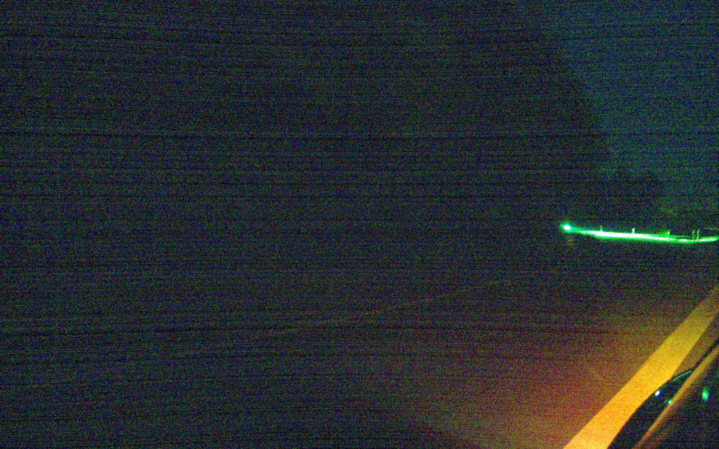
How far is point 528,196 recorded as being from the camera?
23.1 m

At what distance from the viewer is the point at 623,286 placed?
9.02m

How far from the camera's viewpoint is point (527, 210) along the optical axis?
22.8 metres

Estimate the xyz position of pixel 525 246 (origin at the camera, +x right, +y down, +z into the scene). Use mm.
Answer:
(8229, 1212, 17893)

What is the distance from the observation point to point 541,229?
25.7 meters

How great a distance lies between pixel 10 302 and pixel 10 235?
13.2 feet

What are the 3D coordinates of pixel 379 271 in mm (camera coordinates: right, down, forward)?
(655, 1276, 9628)

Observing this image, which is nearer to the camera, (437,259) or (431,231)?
(437,259)

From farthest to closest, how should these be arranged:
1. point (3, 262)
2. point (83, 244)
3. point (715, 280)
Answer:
point (715, 280), point (83, 244), point (3, 262)

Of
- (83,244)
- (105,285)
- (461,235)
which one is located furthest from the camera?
(461,235)

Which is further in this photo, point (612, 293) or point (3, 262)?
point (612, 293)

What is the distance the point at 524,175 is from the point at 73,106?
56.0ft

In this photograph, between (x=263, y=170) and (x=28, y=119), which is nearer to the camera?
(x=28, y=119)

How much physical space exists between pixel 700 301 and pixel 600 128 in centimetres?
2610

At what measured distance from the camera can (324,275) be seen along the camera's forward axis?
7859 mm

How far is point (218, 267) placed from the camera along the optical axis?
7834 millimetres

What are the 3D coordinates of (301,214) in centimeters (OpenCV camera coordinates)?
(-152, -17, 1070)

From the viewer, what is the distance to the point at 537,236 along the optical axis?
23460 millimetres

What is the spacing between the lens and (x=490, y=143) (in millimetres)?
15046

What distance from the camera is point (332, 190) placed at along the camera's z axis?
472 inches

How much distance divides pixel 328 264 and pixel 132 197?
4.58 metres

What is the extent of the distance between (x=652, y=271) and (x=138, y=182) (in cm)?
1495

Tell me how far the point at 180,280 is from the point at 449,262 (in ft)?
22.4
